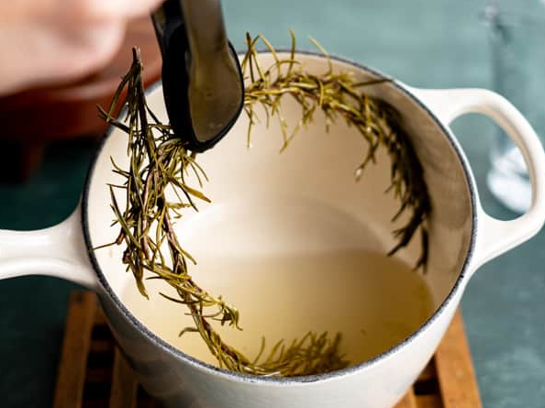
So how long's the pale yellow liquid? (Unit: centimetres) approx. 13.9cm
Test: the pot rim width greater than 9.9cm? yes
Hey, which is nearer the camera, the pot rim or the pale yellow liquid? the pot rim
Tell me if the pot interior is wider than 8cm. yes
